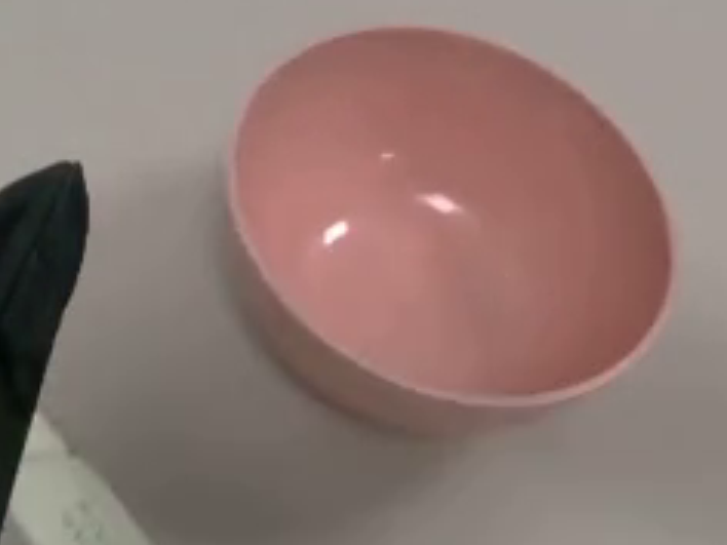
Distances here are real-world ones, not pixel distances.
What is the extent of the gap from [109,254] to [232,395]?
0.073 meters

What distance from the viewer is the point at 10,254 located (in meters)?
0.107

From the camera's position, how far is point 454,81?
0.363 metres

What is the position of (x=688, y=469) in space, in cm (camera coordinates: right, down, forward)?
(12.2, 7.4, 37.3)

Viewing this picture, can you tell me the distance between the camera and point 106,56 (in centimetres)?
43.7

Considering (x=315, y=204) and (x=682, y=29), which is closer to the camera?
(x=315, y=204)

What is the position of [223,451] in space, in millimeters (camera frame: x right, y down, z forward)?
(-46, 59, 339)

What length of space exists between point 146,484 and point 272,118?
130 millimetres

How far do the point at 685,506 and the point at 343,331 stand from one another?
14.0 cm

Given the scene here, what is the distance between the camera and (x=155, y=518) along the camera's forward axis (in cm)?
32.0

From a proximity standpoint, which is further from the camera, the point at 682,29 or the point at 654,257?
the point at 682,29

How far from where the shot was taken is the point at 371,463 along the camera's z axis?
347mm

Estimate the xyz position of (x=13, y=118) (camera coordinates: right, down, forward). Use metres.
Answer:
(-0.138, -0.061, 0.404)

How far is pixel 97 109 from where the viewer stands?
41.7 centimetres

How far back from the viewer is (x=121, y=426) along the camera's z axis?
1.102ft

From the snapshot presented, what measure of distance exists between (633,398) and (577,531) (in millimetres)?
64

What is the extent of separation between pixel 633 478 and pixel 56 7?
12.37 inches

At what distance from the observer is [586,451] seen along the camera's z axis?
368 millimetres

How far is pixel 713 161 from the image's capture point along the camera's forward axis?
482mm

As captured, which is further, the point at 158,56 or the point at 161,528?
the point at 158,56

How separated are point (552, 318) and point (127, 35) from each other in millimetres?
229
